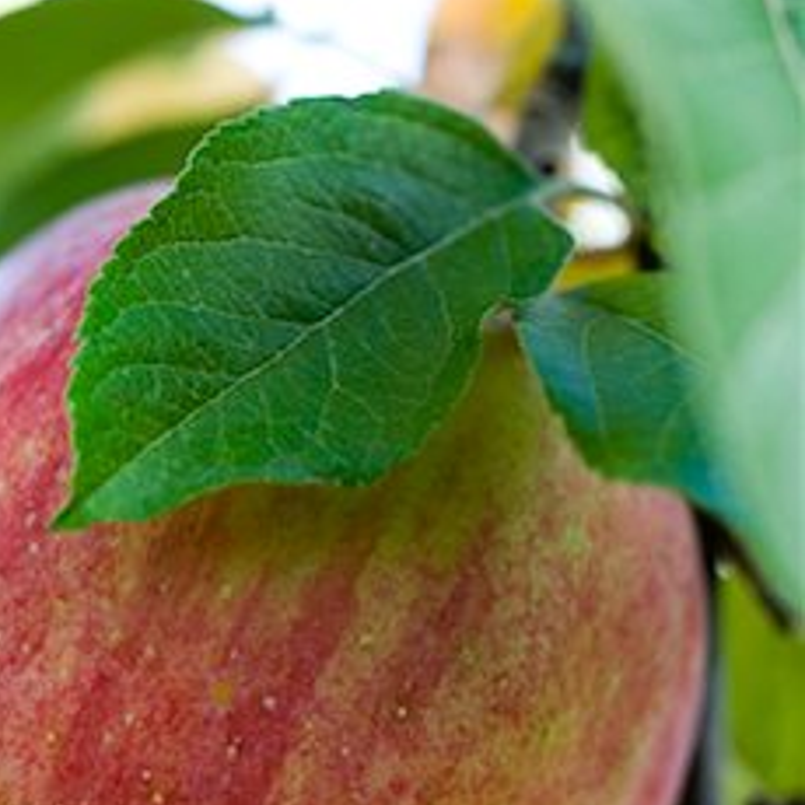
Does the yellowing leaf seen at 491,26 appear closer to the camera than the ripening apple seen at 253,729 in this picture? No
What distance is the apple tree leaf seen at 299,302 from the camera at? 30.9 centimeters
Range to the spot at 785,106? 25.6 centimeters
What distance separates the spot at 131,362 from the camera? 30.1 centimeters
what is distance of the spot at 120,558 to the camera 31.9 centimeters
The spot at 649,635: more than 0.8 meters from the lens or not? No
